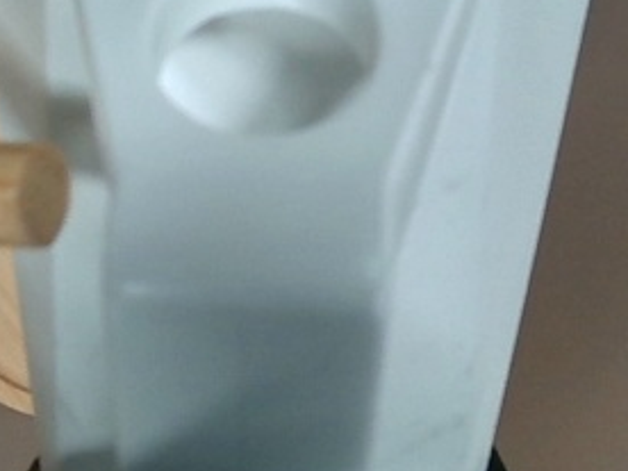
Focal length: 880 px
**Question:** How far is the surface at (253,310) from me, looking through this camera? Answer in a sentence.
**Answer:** The distance from the camera to the surface at (253,310) is 10.0 cm.

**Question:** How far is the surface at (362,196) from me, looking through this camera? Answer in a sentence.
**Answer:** The distance from the camera to the surface at (362,196) is 9.8 cm.

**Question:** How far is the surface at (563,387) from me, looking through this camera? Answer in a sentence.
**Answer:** The distance from the camera to the surface at (563,387) is 42.9 cm.

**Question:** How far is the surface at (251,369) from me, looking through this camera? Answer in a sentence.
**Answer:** The distance from the camera to the surface at (251,369) is 10.2 cm.

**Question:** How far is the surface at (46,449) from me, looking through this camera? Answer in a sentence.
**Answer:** The distance from the camera to the surface at (46,449) is 12.6 cm.

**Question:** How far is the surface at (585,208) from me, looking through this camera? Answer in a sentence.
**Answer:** The distance from the camera to the surface at (585,208) is 40.2 cm.

